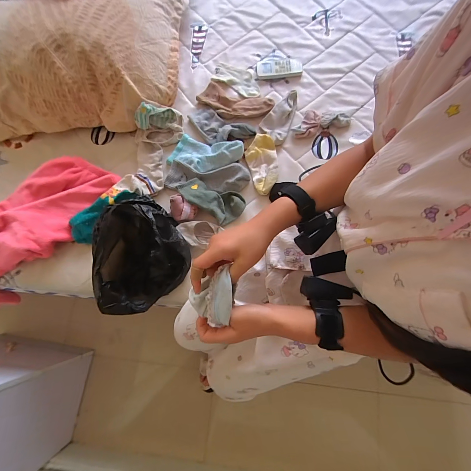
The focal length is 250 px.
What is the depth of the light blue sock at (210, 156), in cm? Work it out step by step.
Edges: (172, 151), (240, 159)
Real size ~ 17.4 cm
Apparent size = sqrt((240 - 172)**2 + (159 - 151)**2) = 68 px
Depth = focal length * real size / apparent size = 250 * 17.4 / 68 = 64.0 cm
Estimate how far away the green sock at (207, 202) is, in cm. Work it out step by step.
Edges: (189, 180), (239, 217)
Real size ~ 15.2 cm
Apparent size = sqrt((239 - 189)**2 + (217 - 180)**2) = 62 px
Depth = focal length * real size / apparent size = 250 * 15.2 / 62 = 61.3 cm
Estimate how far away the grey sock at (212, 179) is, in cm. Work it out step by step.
Edges: (166, 175), (250, 178)
Real size ~ 21.3 cm
Apparent size = sqrt((250 - 166)**2 + (178 - 175)**2) = 84 px
Depth = focal length * real size / apparent size = 250 * 21.3 / 84 = 63.4 cm
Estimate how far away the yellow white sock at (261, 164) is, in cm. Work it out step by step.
Edges: (257, 133), (267, 195)
Real size ~ 16.0 cm
Apparent size = sqrt((267 - 257)**2 + (195 - 133)**2) = 63 px
Depth = focal length * real size / apparent size = 250 * 16.0 / 63 = 63.5 cm
